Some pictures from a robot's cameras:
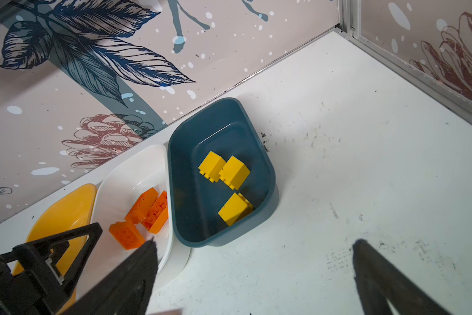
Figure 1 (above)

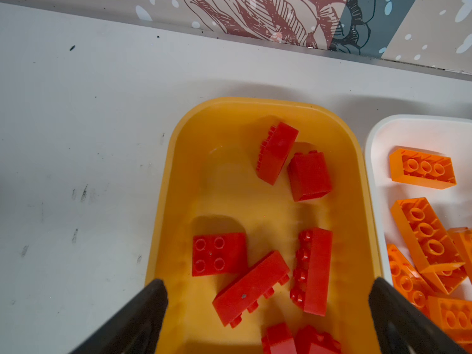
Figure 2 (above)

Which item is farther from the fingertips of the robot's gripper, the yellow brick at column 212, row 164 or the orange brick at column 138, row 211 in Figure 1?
The orange brick
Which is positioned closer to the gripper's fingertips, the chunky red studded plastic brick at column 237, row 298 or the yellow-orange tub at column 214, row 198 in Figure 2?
The chunky red studded plastic brick
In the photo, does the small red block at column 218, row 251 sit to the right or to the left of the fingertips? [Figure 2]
Left
